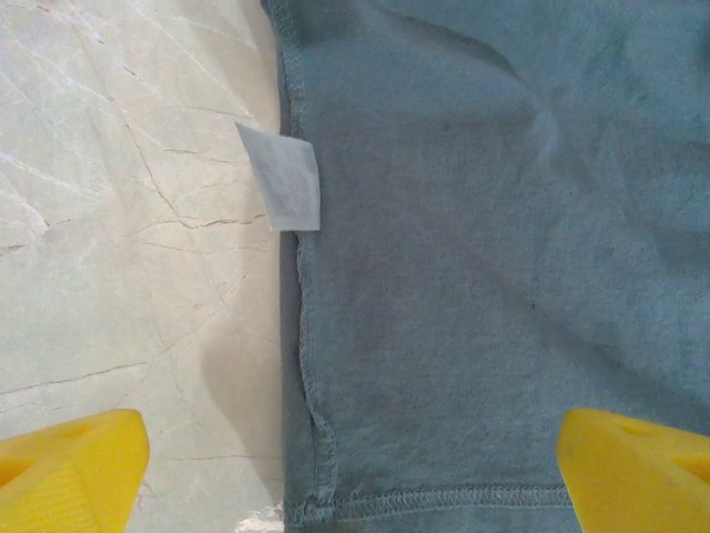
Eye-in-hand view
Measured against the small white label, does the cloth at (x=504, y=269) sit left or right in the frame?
right

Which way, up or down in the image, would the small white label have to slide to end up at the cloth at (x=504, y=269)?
down

